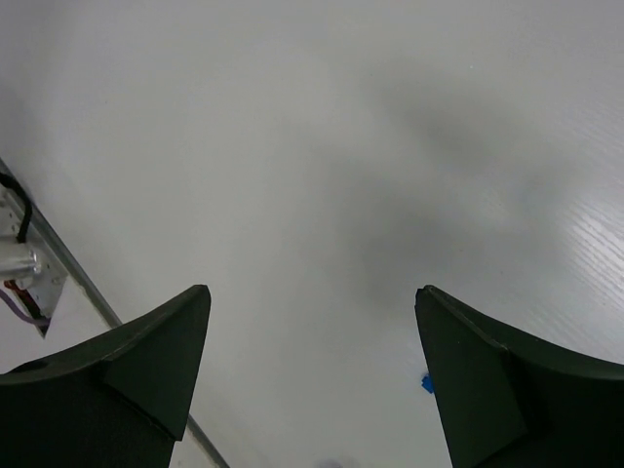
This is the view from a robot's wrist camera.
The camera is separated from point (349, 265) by 0.321 m.
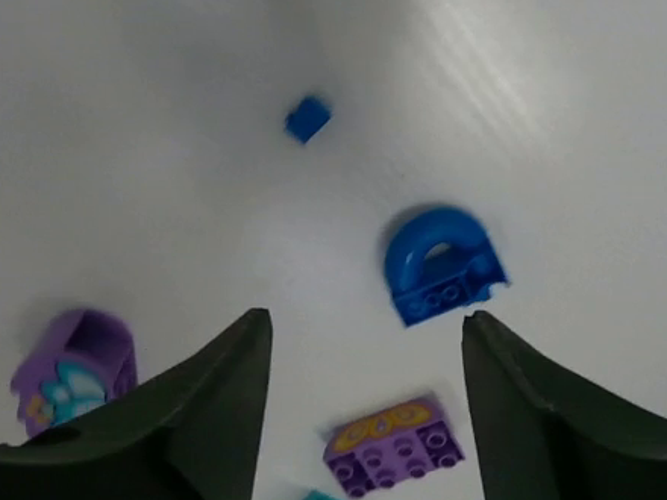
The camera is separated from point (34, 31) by 0.214 m.
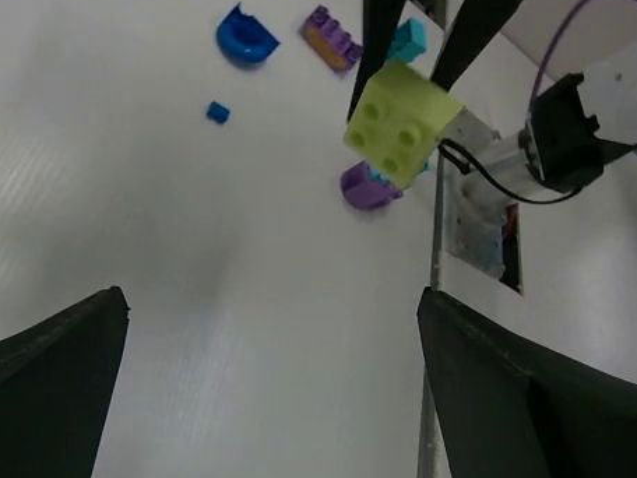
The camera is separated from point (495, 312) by 0.555 m.
